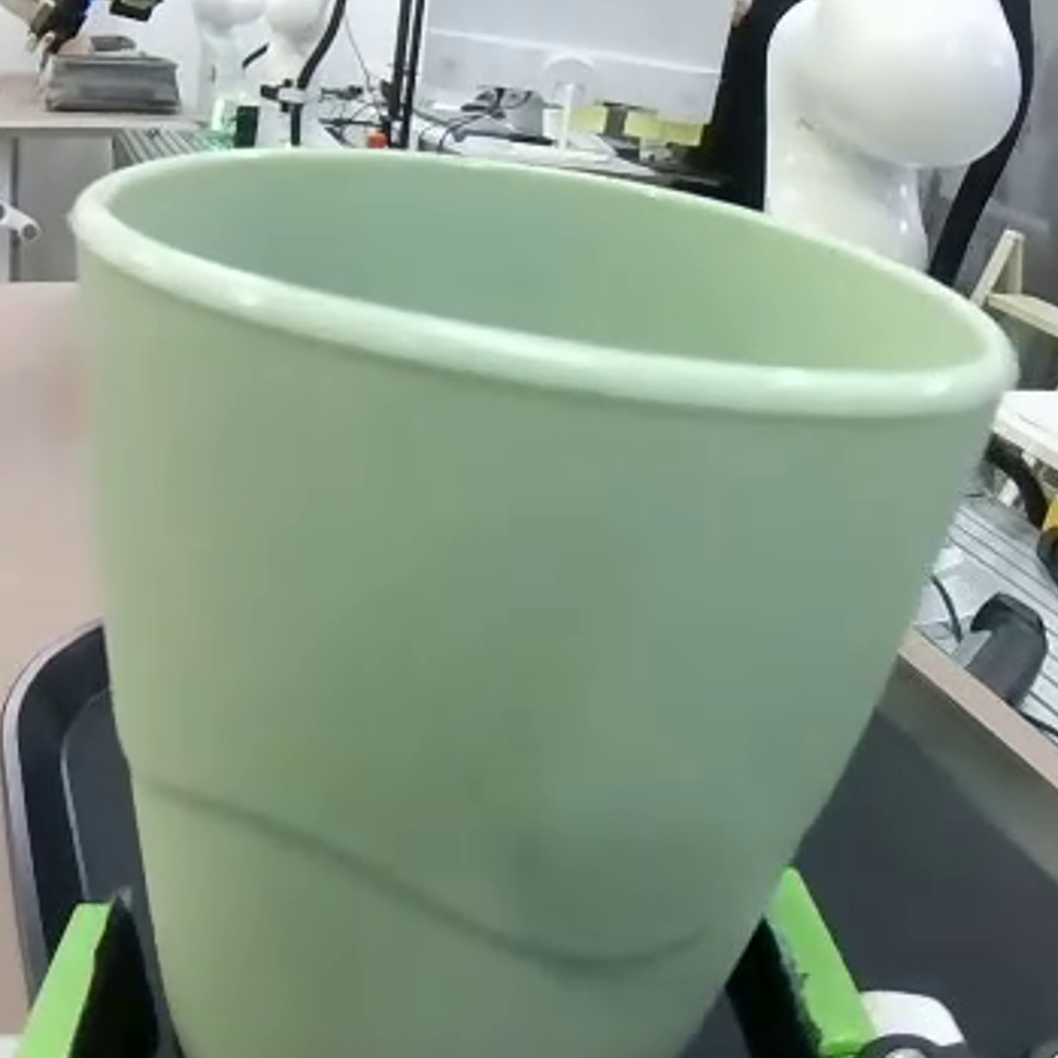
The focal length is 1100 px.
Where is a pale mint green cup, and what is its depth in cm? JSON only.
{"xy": [525, 492], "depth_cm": 6.6}
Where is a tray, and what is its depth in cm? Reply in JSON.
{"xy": [941, 907], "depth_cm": 24.4}
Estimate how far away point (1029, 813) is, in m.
0.271
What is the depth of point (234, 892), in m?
0.093
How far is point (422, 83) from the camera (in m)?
2.057
